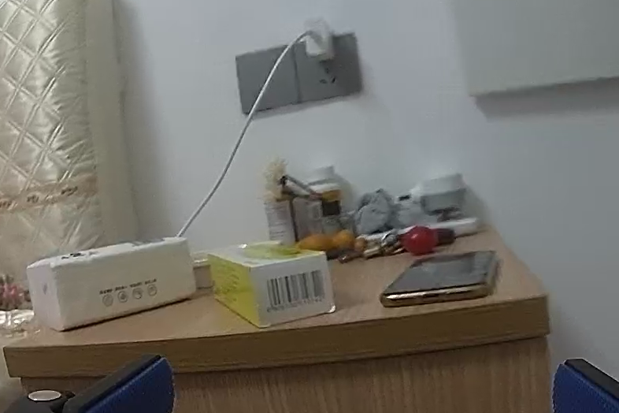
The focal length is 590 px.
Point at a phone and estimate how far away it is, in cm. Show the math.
Pixel: (442, 280)
Endpoints: (389, 284), (497, 272)
Span in pixels = √((497 - 389)² + (284 - 272)²) = 109 px
Physical span ≈ 7.5 cm
Depth = focal length × physical span / span in pixels = 590 × 7.5 / 109 = 40.6 cm
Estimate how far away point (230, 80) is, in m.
0.815
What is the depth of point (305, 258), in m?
0.373
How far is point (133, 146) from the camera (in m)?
0.843
